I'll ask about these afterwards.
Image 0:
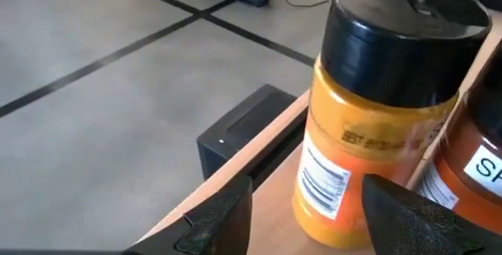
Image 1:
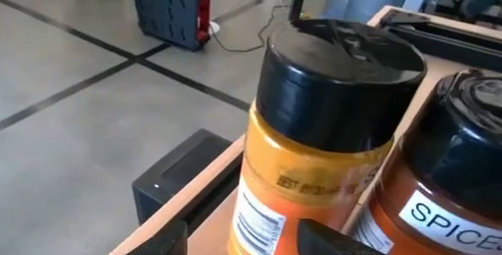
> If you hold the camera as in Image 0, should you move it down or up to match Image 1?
Up
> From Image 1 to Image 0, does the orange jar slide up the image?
Yes
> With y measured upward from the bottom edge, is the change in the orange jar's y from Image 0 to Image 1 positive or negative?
Negative
